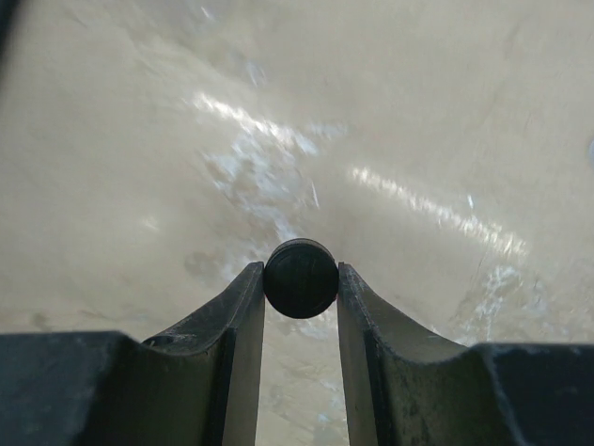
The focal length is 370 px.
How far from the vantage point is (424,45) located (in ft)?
0.89

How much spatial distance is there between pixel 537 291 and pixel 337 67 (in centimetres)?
22.0

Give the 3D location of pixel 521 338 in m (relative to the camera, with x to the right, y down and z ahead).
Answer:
(0.162, 0.083, 0.260)

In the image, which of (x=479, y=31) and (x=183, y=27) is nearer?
(x=479, y=31)

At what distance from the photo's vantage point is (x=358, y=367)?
0.10m

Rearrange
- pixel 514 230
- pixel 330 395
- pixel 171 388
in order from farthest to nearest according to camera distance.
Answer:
pixel 330 395, pixel 514 230, pixel 171 388

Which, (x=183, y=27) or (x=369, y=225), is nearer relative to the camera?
(x=369, y=225)

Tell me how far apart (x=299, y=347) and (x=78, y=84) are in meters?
0.29

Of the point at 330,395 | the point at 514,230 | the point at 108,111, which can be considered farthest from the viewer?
the point at 108,111

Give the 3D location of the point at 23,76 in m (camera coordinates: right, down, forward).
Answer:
(-0.241, -0.129, 0.329)

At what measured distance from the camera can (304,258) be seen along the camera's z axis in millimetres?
137

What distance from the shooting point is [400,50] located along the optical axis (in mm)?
274

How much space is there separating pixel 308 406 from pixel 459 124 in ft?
0.80

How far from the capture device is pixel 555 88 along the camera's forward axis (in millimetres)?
255

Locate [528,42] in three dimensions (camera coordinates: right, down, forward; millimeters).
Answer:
(165, -128, 258)

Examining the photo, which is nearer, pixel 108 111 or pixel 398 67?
pixel 398 67

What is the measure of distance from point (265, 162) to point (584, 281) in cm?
24.7

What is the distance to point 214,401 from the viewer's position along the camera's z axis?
63 millimetres

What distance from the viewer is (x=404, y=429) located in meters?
0.06

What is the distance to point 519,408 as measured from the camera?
32 millimetres

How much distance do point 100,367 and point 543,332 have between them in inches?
11.96

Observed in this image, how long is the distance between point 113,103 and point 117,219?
99mm

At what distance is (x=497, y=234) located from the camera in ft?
0.86
